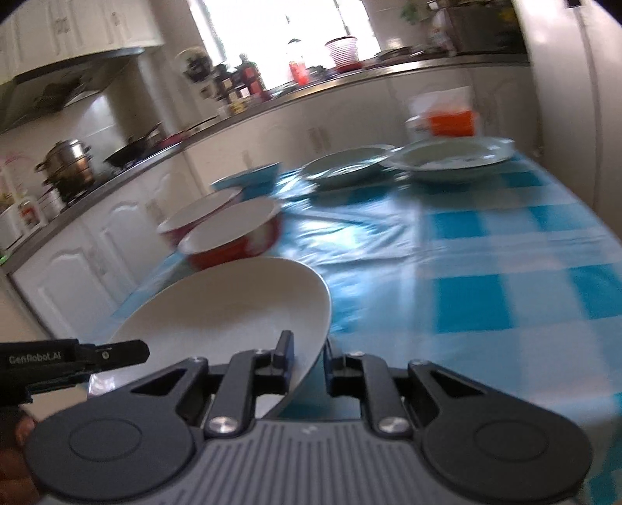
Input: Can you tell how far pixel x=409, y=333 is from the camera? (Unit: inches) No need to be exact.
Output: That's 6 inches.
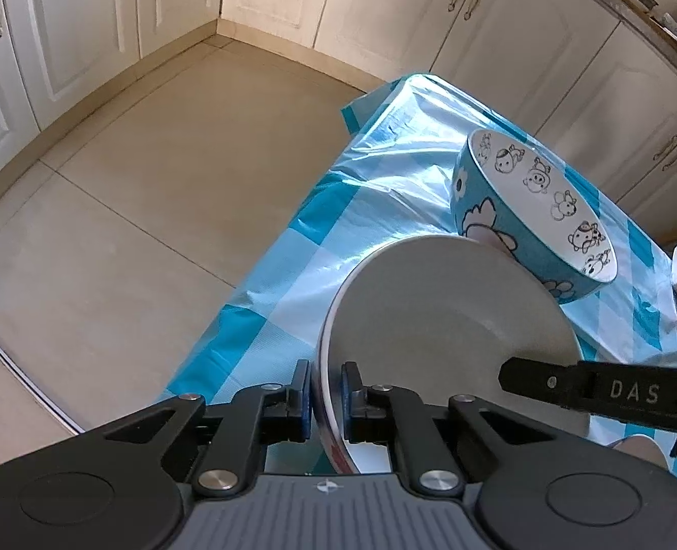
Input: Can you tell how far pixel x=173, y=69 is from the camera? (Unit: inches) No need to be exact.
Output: That's 40 inches.
